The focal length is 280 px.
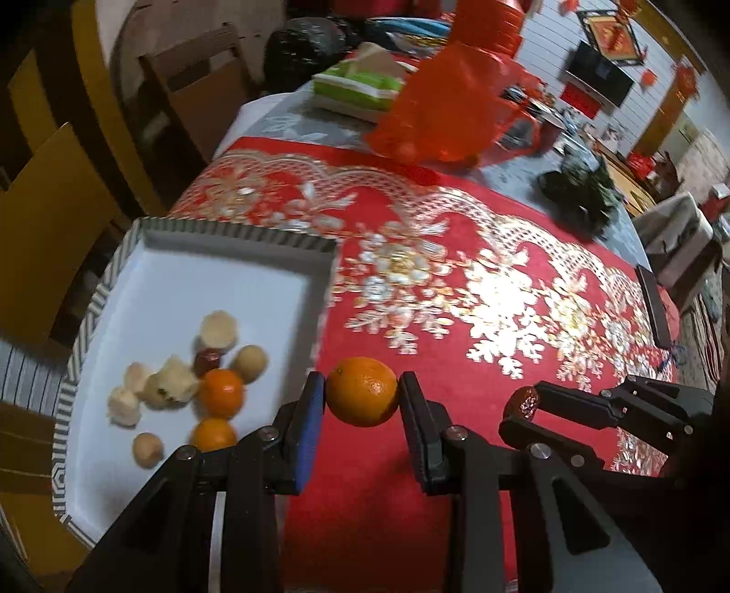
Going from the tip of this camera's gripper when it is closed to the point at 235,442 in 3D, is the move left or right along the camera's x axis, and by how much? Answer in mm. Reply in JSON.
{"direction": "left", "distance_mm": 85}

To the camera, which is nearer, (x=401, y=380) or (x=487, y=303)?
(x=401, y=380)

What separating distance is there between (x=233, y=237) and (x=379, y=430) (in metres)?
0.20

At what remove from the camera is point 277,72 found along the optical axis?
63.7cm

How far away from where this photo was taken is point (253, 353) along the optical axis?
0.615 feet

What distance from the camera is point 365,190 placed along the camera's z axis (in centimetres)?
30.1

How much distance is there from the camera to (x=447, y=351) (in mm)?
228

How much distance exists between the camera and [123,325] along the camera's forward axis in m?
0.20

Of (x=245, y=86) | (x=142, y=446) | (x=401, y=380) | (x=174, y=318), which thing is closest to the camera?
(x=401, y=380)

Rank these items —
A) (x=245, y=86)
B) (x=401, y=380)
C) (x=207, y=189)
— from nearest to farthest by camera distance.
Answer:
(x=401, y=380) < (x=207, y=189) < (x=245, y=86)

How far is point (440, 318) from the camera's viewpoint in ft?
0.79

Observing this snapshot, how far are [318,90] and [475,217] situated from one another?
13.23 inches

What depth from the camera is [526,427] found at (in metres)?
0.11

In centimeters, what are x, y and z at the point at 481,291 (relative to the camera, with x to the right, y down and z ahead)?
(11.7, -1.5, 25.8)

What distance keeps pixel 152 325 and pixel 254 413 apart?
0.424 ft

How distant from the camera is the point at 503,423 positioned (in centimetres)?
12.2

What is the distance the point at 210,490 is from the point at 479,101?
0.37 metres

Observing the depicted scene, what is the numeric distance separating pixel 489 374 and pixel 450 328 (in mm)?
55

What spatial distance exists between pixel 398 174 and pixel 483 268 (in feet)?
0.51

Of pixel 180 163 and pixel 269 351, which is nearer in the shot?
pixel 269 351

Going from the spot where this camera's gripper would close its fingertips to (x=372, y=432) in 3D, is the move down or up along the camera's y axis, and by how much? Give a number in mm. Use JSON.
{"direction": "down", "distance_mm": 58}

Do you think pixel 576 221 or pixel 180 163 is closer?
pixel 576 221

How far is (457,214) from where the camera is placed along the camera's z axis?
30.3 centimetres

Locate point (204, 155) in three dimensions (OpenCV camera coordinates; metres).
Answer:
(-0.423, -0.407, 0.584)

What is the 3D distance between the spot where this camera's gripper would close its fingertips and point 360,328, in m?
0.10

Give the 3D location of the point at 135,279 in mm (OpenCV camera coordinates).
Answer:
(-236, -28, 220)

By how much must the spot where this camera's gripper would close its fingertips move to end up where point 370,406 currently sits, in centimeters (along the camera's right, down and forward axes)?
(0.3, 0.4, -2.5)
